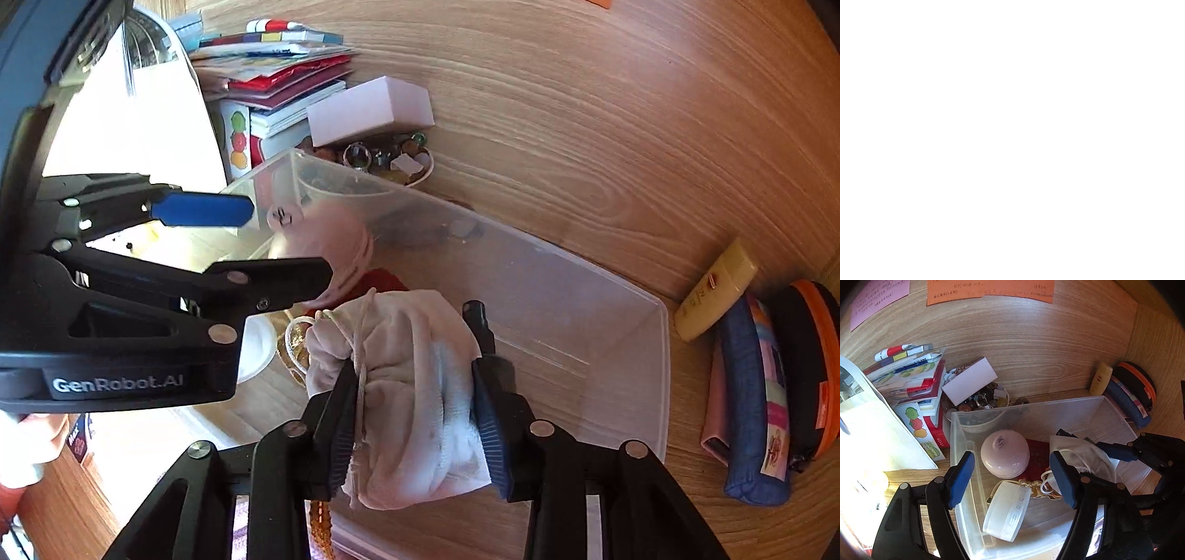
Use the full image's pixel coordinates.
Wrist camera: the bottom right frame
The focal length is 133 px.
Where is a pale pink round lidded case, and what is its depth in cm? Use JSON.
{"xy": [1005, 454], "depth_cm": 15.2}
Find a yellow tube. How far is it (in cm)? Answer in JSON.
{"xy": [1100, 379], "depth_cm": 27.9}
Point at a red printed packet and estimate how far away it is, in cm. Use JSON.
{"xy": [1037, 458], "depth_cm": 18.1}
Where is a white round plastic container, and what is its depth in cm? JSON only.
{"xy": [1007, 508], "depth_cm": 9.1}
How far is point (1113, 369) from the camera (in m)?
0.312
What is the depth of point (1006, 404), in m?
0.196
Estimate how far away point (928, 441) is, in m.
0.153
